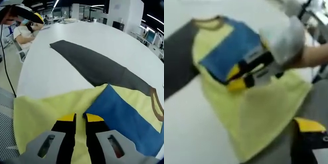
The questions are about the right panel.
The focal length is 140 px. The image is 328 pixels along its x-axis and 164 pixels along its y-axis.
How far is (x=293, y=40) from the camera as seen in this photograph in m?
0.216

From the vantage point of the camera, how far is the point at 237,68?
0.321 metres

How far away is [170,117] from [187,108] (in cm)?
3.9

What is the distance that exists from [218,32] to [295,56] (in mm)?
300

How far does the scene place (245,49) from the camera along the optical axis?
1.453 ft

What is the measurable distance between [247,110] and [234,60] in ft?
0.480

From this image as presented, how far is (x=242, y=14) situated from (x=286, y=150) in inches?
23.61

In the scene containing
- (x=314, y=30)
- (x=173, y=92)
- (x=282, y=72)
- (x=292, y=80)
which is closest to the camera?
(x=173, y=92)

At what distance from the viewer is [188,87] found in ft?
0.942

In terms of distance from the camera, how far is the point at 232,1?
0.695 meters

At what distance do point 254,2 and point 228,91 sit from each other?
0.759 metres

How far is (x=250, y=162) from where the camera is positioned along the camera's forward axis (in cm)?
25.9

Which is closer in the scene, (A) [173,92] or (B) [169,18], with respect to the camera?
(A) [173,92]

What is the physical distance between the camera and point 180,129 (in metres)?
0.230

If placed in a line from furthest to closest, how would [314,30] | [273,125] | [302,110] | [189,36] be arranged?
[314,30] > [302,110] > [189,36] > [273,125]

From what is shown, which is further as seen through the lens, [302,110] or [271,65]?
[302,110]

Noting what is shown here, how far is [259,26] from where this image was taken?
2.040 ft

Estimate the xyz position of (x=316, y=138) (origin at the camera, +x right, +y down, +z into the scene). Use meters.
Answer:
(0.052, 0.040, 0.086)

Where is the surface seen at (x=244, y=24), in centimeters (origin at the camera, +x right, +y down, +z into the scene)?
(0.2, -23.8, 55.7)

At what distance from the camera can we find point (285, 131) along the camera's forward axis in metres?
0.343

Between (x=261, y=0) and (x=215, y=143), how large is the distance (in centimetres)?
103.5

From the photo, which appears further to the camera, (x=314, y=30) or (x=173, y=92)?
(x=314, y=30)

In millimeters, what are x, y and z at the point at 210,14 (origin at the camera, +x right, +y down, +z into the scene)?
(-134, -275, 514)
